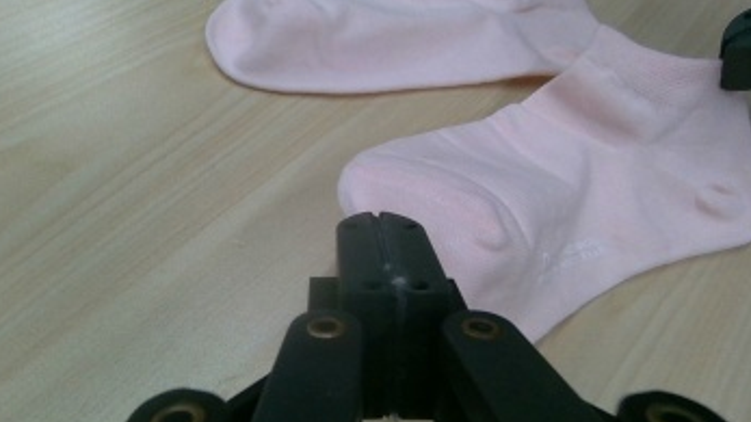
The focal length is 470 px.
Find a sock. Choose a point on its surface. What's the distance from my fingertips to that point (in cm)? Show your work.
Where the fingertips would meet: pixel (371, 254), depth ~ 11.4 cm
Sock: pixel (600, 185), depth ~ 18.1 cm
Ahead = object depth - fingertip depth = 18.1 - 11.4 = 6.7 cm
Right of the fingertips ~ 9.5 cm
Down from the fingertips ~ -2.2 cm
Total distance = sqrt(ahead**2 + right**2 + down**2) = sqrt(6.7**2 + 9.5**2 + (-2.2)**2) = 11.8 cm
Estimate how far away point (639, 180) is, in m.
0.185
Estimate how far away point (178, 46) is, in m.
0.196
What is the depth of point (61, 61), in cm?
18.4
